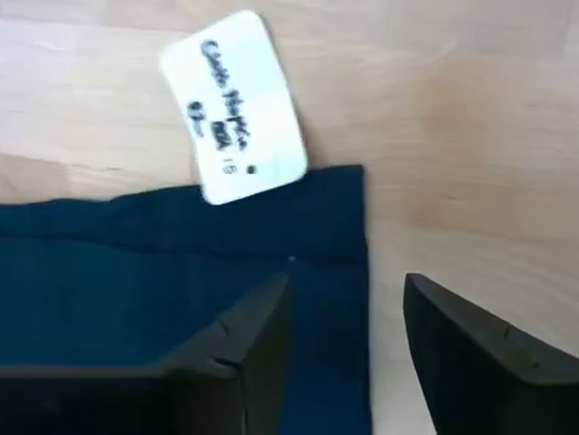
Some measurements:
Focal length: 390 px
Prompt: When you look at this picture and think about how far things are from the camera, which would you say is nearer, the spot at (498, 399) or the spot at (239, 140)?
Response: The spot at (498, 399).

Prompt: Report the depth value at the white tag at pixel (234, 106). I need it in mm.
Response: 118 mm.

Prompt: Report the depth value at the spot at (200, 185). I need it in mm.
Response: 129 mm.

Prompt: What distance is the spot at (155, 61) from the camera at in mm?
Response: 122 mm.

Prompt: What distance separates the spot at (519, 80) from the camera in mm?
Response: 92 mm.

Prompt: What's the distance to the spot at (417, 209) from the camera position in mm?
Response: 108 mm.

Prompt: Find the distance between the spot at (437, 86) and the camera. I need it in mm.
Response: 98 mm.

